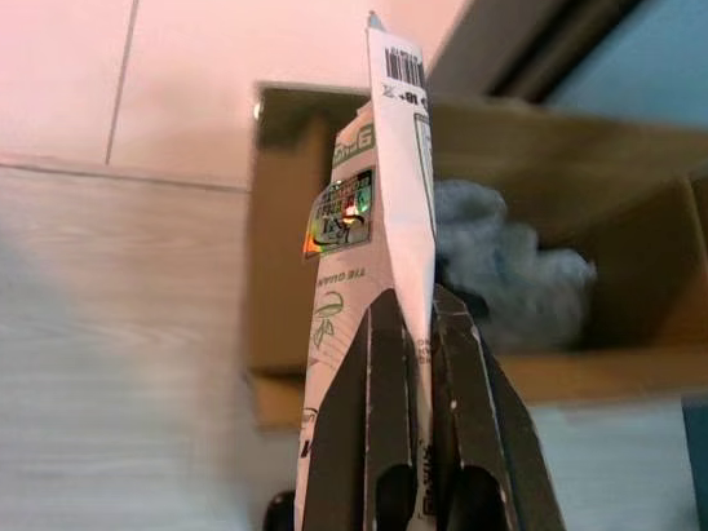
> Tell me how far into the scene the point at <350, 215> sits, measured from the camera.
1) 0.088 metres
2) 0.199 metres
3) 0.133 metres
3
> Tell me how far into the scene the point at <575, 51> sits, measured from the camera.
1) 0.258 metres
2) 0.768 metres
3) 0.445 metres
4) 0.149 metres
3
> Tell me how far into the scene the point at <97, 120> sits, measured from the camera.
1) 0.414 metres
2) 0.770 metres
2
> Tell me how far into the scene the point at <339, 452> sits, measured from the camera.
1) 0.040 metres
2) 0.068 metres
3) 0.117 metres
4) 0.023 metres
2
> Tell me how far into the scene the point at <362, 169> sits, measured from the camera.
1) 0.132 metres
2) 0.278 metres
1
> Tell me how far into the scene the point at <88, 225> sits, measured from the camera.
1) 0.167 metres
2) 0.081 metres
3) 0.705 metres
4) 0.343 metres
3
